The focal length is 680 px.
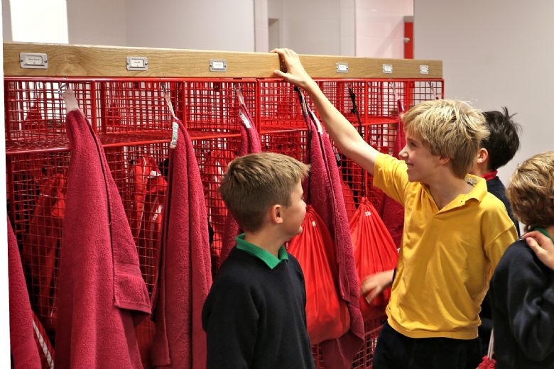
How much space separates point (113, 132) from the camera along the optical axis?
7.72ft

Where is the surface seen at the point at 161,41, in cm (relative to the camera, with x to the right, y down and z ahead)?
(-92, -114, 541)

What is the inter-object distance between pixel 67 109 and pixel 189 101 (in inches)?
30.5

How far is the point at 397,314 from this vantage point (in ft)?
7.14

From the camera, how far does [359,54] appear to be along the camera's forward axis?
17.3ft

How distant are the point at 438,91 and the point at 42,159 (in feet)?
8.27

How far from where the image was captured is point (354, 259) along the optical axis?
2381 millimetres

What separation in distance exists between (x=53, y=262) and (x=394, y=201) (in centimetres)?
151

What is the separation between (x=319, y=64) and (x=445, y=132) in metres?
0.65

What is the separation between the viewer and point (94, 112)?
194 cm

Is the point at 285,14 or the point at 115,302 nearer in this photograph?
the point at 115,302

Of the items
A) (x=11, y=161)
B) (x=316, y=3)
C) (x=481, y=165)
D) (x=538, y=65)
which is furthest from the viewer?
(x=316, y=3)

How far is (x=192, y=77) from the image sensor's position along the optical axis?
6.72ft

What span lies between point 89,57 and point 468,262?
1251 millimetres

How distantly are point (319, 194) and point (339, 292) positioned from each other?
1.13 feet

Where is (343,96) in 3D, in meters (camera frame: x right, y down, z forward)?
(0.29, -0.39, 2.96)

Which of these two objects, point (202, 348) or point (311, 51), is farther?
point (311, 51)

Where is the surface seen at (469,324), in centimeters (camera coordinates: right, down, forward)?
(59, 43, 208)

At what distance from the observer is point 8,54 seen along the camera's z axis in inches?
63.1

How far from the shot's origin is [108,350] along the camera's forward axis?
1.72 m

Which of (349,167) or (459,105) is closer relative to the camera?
(459,105)

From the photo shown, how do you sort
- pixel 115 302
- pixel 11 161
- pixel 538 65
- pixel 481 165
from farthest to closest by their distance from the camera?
pixel 538 65 > pixel 481 165 > pixel 11 161 > pixel 115 302

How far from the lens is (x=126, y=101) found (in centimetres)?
238
